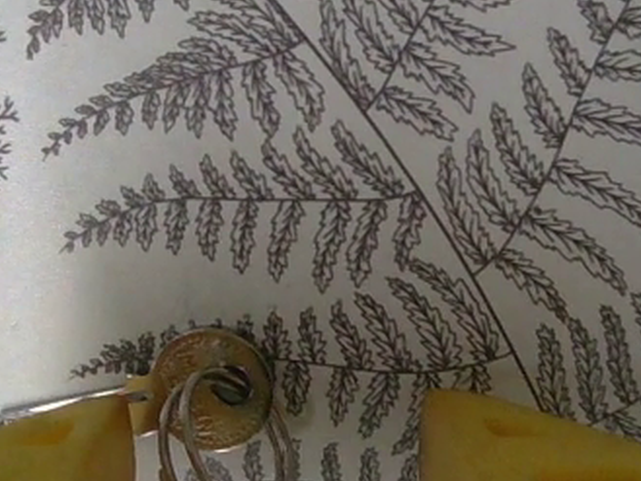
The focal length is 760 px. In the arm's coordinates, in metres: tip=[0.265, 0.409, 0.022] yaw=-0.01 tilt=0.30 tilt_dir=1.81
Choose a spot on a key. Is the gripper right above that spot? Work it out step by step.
Key: pixel (207, 382)
Where the gripper would land: (279, 403)
Offset right in the image ≈ -0.010 m
Offset up in the image ≈ 0.003 m
Image right, in the arm's axes = (cos(yaw), sin(yaw)) = (cos(-0.01), sin(-0.01)) = (1.000, -0.010)
Image up, in the arm's axes = (-sin(yaw), cos(yaw)) = (0.010, 1.000)
Move = offset right * image right + offset up * image up = -0.010 * (1.000, -0.010) + 0.003 * (0.010, 1.000) = (-0.010, 0.003) m
New position = tip + move = (0.265, 0.409) + (-0.010, 0.003) = (0.255, 0.412) m
Distance to move = sqrt((-0.010)^2 + 0.003^2) = 0.010 m
Lined up (within 0.02 m)? 0.010 < 0.02, so yes
